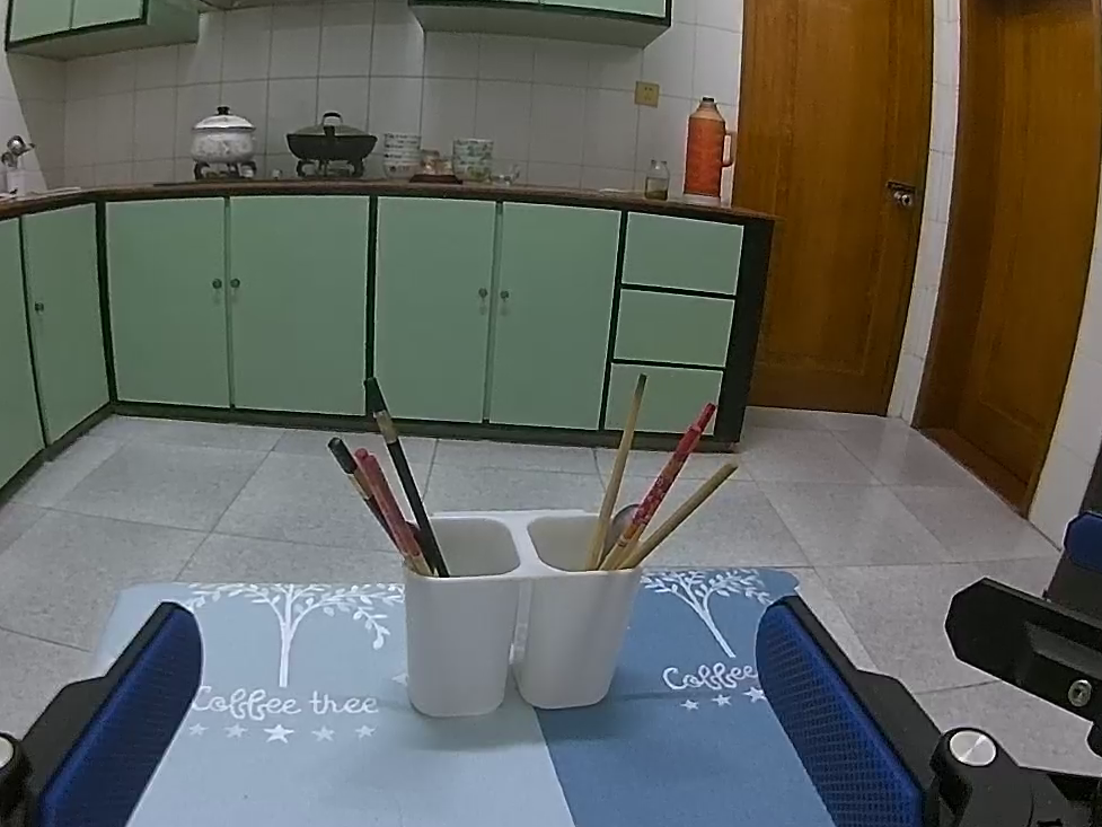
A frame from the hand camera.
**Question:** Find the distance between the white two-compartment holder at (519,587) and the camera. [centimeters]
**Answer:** The depth is 40.3 cm.

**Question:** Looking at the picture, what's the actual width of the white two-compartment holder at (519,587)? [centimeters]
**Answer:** I'd put it at 14.3 cm.

